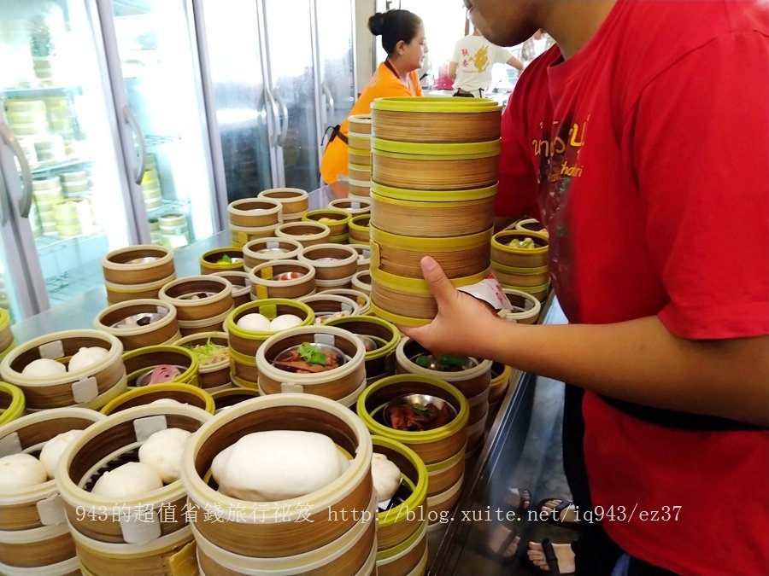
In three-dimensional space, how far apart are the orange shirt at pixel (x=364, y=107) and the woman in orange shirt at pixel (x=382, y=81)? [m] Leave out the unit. 0.12
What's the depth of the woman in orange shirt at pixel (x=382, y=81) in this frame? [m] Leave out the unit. 2.50
